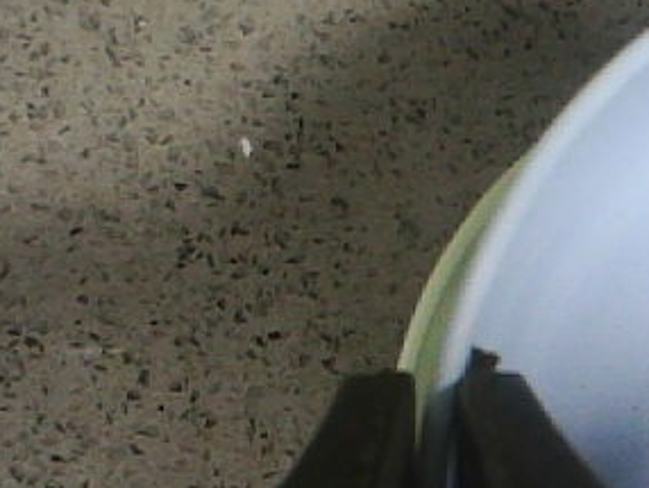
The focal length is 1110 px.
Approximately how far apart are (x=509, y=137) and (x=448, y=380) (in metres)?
0.13

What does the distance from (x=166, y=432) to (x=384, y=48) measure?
0.09 meters

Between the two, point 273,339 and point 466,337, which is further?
point 273,339

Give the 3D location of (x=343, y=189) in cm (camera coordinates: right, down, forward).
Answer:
(0.4, -1.1, 23.4)

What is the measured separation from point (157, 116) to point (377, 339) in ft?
0.21

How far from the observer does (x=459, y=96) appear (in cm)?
23.8

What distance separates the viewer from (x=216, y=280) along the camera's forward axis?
0.23m

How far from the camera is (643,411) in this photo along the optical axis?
0.16 m

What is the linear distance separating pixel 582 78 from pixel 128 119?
0.10 meters

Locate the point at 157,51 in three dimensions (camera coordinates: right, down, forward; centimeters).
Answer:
(-3.4, -4.0, 23.2)

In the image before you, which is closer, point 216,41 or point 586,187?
point 586,187

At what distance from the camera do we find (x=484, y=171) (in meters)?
0.24

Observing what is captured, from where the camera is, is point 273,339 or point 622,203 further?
point 273,339

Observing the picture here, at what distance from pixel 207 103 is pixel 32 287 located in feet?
0.16

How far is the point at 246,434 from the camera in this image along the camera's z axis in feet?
0.75

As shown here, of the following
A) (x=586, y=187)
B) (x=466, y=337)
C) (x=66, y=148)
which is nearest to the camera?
(x=466, y=337)

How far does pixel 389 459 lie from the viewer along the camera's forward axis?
10.2 centimetres

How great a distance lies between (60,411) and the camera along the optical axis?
224 millimetres

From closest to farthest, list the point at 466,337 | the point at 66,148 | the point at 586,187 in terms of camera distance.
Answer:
the point at 466,337, the point at 586,187, the point at 66,148

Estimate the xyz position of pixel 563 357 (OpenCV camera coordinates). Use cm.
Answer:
(3.3, 1.6, 15.4)

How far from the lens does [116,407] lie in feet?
0.74

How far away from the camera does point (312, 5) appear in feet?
0.77

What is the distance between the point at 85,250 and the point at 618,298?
0.374 ft
